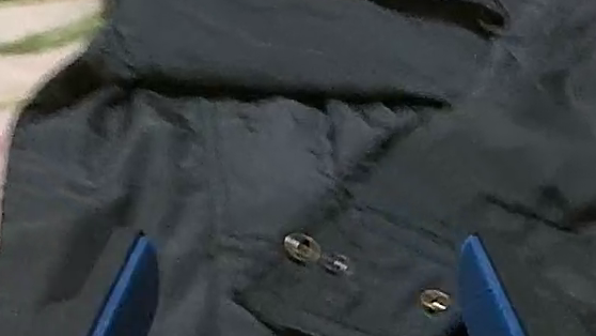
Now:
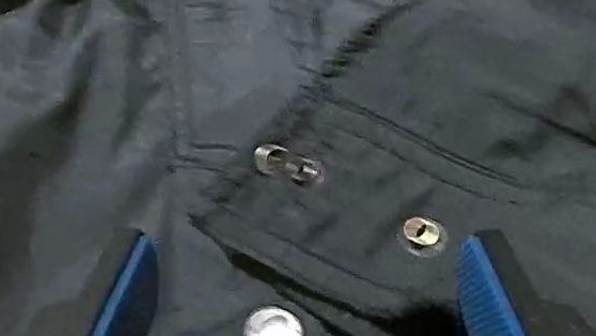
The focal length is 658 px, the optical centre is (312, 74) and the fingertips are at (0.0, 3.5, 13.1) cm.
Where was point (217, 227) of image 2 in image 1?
[254, 301]
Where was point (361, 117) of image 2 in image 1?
[379, 218]
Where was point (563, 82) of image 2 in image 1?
[543, 183]
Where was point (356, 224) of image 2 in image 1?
[378, 301]
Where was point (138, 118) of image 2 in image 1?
[183, 211]
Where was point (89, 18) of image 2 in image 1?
[133, 123]
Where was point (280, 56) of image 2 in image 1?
[303, 162]
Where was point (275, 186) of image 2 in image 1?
[310, 274]
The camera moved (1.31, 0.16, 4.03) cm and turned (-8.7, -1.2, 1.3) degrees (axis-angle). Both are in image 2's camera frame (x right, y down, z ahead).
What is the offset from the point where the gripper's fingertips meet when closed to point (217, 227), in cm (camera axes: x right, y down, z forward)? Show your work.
Same point in image 1: (254, 301)
Lens distortion: small
Without the rotation = (254, 301) rotated by (8.7, 1.2, -1.3) degrees = (274, 195)
Shift in x = 274 - 217 = 57 px
Pixels from centre = 274 - 312 = -38 px
Depth = (focal length * move right - pixels from centre * move ahead) / shift = (658 * 1.31 - (-38) * 4.03) / 57 = (861.98 - (-153.14)) / 57 = 1015.12 / 57 = 17.8 cm
Right of the camera: about -2.7 cm
Down from the camera: about 4.3 cm
From the fingertips = (right, down, depth) - fingertips = (-2.7, 4.3, 17.8) - (0.0, 3.5, 13.1) = (-2.7, 0.8, 4.7) cm
Between the fingers? no
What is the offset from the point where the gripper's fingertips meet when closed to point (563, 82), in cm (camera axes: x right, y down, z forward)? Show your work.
Same point in image 1: (543, 183)
Lens distortion: too large to triangulate
Depth by eye: about 18.0 cm
Right of the camera: about 7.2 cm
Down from the camera: about 0.3 cm
From the fingertips = (right, down, depth) - fingertips = (7.2, 0.3, 18.0) - (0.0, 3.5, 13.1) = (7.2, -3.2, 4.9) cm
Between the fingers? no
